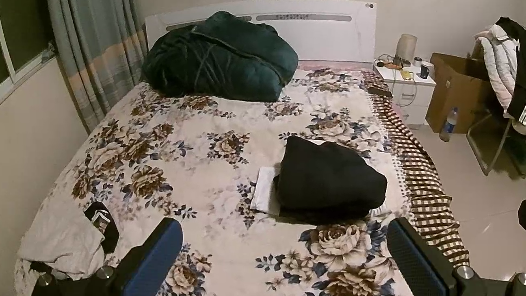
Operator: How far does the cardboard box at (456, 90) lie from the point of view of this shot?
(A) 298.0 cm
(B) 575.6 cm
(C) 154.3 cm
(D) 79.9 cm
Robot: (C) 154.3 cm
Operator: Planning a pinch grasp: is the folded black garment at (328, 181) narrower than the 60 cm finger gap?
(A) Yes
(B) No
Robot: (A) Yes
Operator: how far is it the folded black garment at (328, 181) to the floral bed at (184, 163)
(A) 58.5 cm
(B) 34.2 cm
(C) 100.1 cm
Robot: (A) 58.5 cm
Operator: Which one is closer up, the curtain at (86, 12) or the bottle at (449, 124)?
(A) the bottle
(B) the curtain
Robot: (B) the curtain
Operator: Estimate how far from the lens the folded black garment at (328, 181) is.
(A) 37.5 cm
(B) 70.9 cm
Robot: (B) 70.9 cm
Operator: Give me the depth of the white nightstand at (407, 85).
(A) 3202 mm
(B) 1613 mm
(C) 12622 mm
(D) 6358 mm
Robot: (B) 1613 mm
